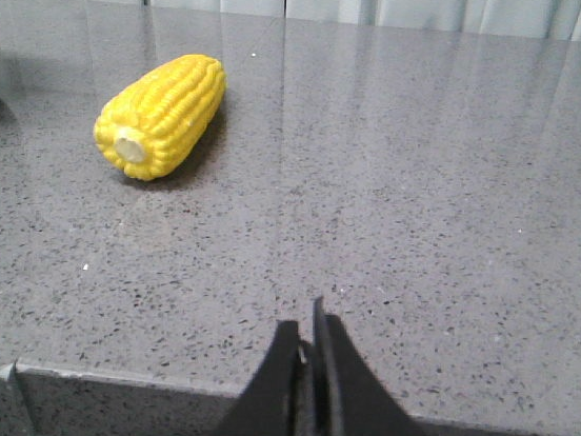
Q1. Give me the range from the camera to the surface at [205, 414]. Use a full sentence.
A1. Measured from the camera, the surface at [205, 414] is 187 millimeters away.

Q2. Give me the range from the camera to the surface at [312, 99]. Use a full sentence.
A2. Measured from the camera, the surface at [312, 99] is 445 millimeters away.

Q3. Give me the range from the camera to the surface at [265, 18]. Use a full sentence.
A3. Measured from the camera, the surface at [265, 18] is 710 millimeters away.

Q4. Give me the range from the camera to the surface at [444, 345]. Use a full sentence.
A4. Measured from the camera, the surface at [444, 345] is 205 millimeters away.

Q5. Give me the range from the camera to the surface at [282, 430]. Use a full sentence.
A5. Measured from the camera, the surface at [282, 430] is 73 millimeters away.

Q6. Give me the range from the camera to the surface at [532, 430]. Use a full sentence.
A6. Measured from the camera, the surface at [532, 430] is 175 millimeters away.

